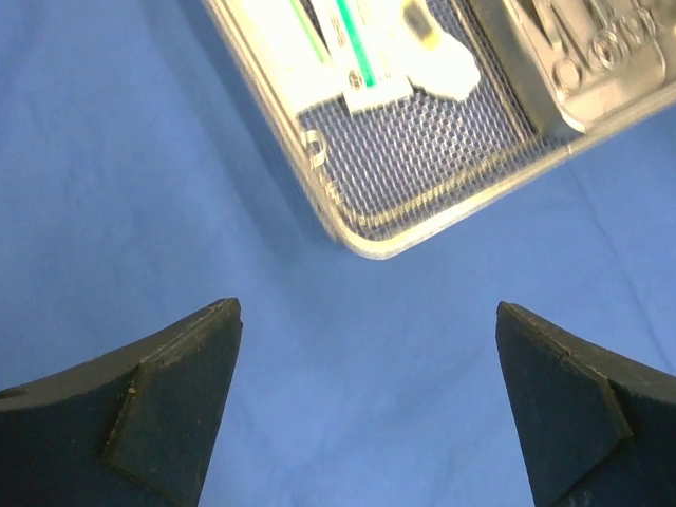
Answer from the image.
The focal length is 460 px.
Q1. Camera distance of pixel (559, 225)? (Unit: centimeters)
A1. 34.4 cm

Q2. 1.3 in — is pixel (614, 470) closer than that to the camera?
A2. no

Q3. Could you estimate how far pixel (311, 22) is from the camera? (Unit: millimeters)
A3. 320 mm

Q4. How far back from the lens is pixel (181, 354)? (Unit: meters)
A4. 0.107 m

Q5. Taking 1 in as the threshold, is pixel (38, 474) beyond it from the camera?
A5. yes

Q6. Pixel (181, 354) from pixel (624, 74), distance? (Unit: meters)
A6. 0.404 m

